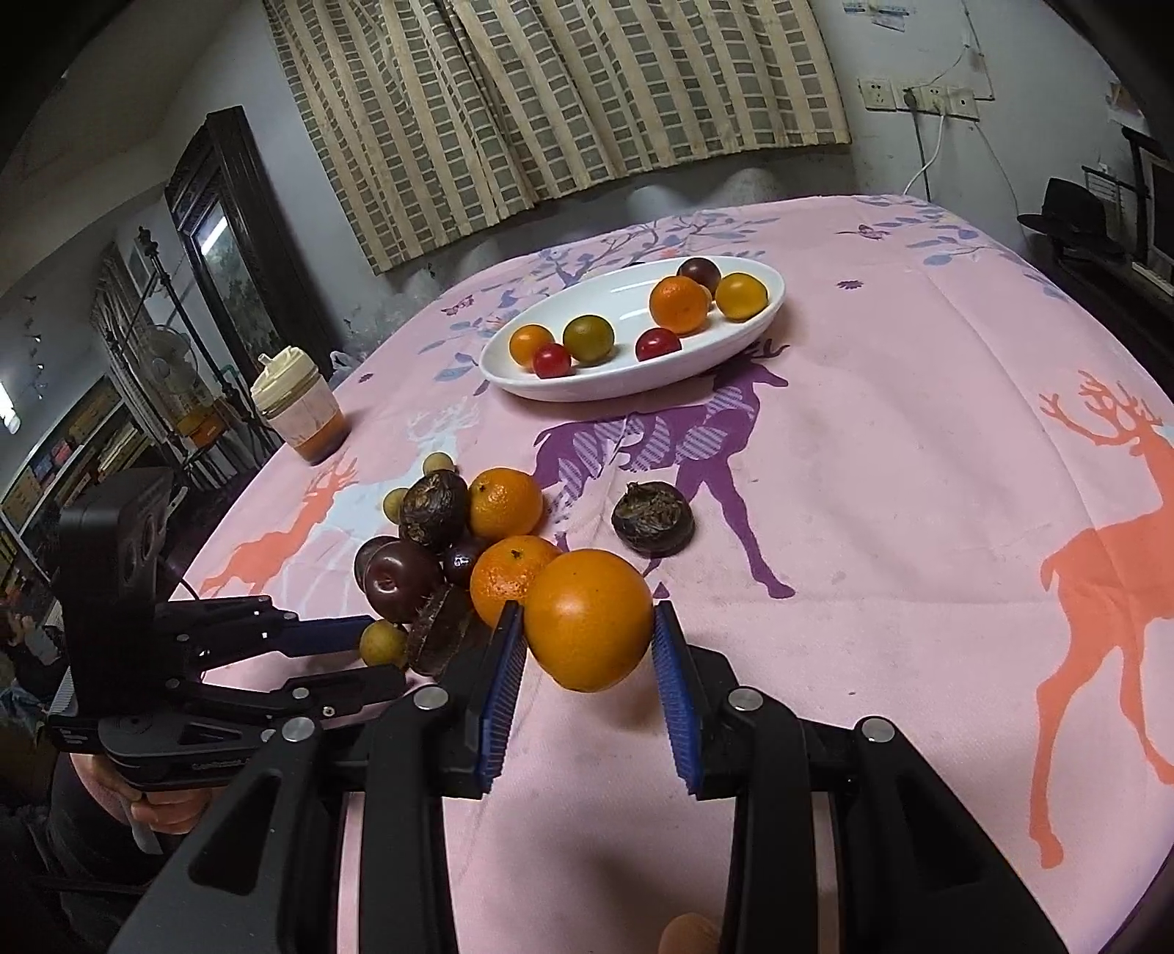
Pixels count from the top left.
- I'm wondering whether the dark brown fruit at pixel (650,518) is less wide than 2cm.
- No.
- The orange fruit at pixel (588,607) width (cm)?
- Approximately 3.6cm.
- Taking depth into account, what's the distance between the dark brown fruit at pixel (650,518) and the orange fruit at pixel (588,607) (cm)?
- Approximately 8.7cm.
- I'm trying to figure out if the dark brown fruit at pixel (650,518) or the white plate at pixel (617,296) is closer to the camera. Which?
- The dark brown fruit.
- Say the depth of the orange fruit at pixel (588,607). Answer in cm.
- Approximately 10.9cm.
